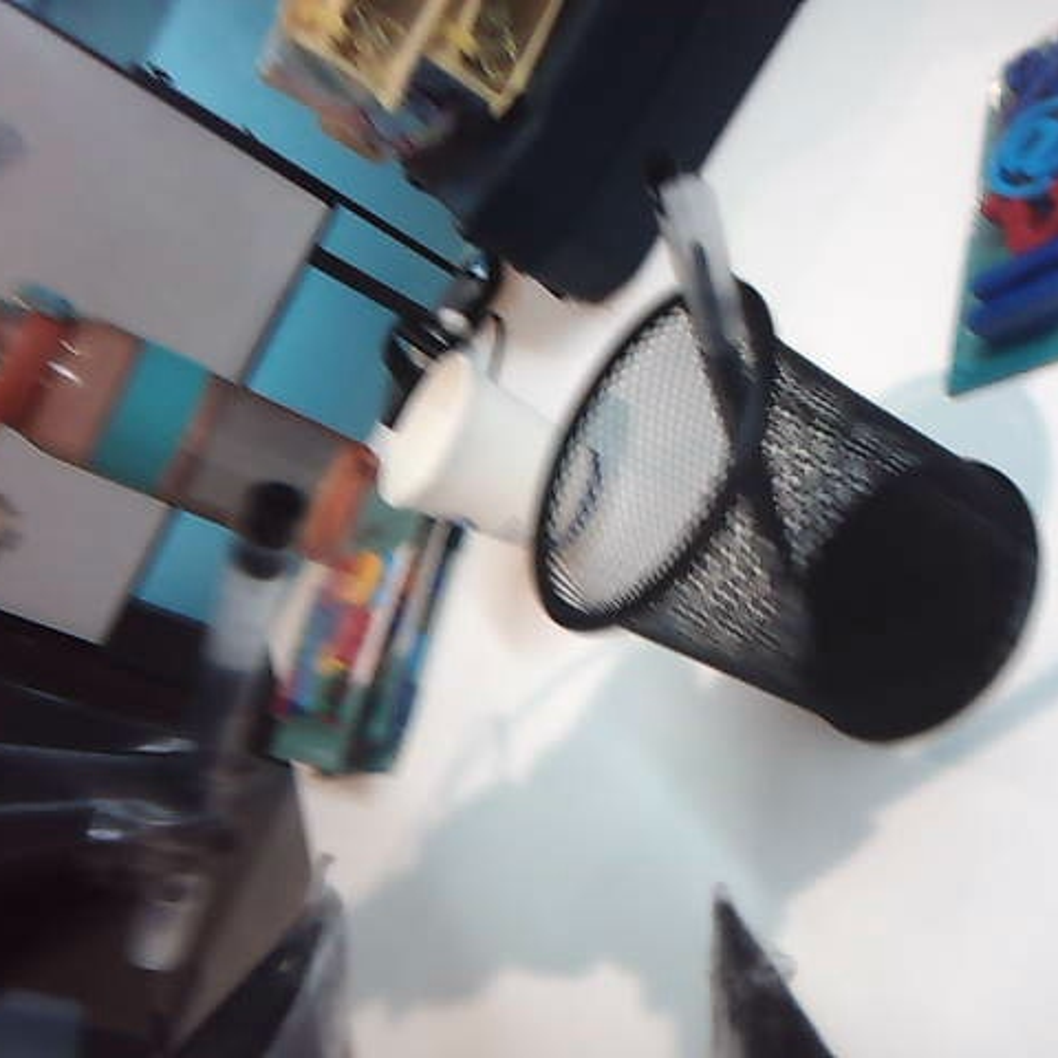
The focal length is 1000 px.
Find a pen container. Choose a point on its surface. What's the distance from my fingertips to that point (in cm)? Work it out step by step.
Where the fingertips would meet: pixel (523, 916), depth ≈ 9.6 cm
Pen container: pixel (768, 527), depth ≈ 21.3 cm
Forward = object depth - fingertip depth = 21.3 - 9.6 = 11.7 cm
Right of the fingertips ≈ 4.1 cm
Down from the fingertips ≈ -3.7 cm
Total distance = √(forward² + right² + down²) = √(11.7² + 4.1² + (-3.7)²) = 12.9 cm
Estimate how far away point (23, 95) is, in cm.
209.4
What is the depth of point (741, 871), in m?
0.293
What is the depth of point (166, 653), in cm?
264.8
